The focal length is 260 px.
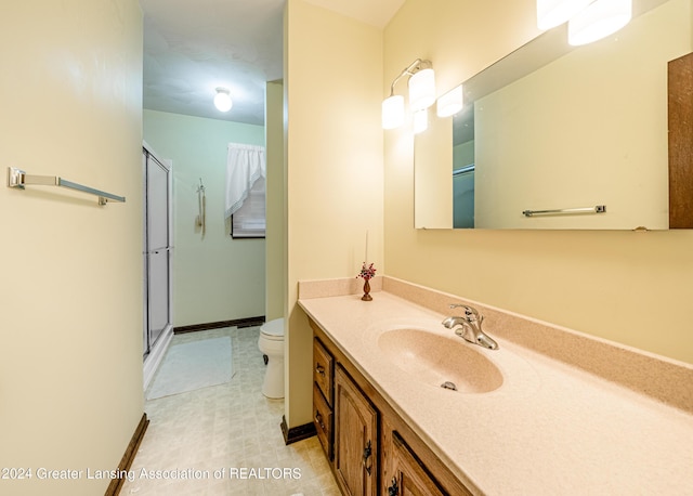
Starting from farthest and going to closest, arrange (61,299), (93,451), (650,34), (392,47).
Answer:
(392,47) → (93,451) → (61,299) → (650,34)

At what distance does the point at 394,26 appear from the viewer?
155 centimetres

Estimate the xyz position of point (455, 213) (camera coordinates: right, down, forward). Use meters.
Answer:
(0.50, -0.16, 1.19)

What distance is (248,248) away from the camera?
3.30m

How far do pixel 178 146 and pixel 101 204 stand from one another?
2284mm

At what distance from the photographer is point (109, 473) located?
1132 mm

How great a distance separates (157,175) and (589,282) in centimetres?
322

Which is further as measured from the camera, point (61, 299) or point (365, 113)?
point (365, 113)

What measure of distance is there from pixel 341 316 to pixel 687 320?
1.00m

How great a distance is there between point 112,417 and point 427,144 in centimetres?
197

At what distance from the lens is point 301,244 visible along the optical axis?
148 cm

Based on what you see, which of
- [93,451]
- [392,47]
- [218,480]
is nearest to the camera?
[93,451]

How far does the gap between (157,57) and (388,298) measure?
8.17 feet

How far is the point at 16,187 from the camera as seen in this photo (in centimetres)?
68

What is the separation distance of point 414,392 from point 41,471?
42.5 inches

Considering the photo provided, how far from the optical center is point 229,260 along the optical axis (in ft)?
10.6

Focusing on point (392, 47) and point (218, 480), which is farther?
point (392, 47)

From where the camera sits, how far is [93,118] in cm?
104

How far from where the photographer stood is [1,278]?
2.13ft

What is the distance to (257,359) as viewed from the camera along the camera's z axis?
95.9 inches

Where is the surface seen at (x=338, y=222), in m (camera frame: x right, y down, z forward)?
(-0.05, -0.15, 1.56)

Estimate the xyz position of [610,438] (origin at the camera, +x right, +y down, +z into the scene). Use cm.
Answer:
(50, 36, 50)

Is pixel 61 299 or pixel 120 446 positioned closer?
pixel 61 299
